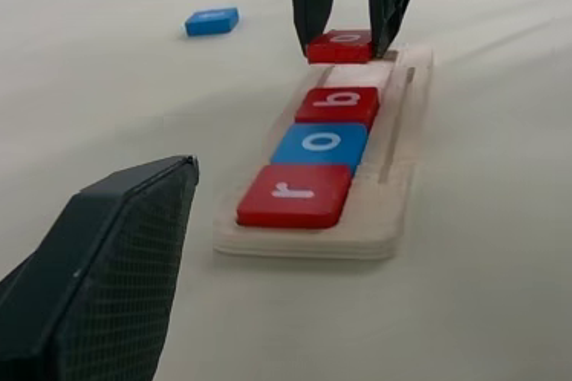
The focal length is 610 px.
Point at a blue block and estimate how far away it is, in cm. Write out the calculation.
Pixel: (213, 20)
Endpoints: (183, 26), (238, 19)
Apparent span = sqrt((238 - 183)^2 + (26 - 19)^2) = 55 px
Actual span: about 3.9 cm
Distance from the camera = focal length * actual span / apparent span = 610 * 3.9 / 55 = 43.3 cm
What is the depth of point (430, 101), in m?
0.293
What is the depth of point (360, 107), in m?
0.263
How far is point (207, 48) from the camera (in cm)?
40.7
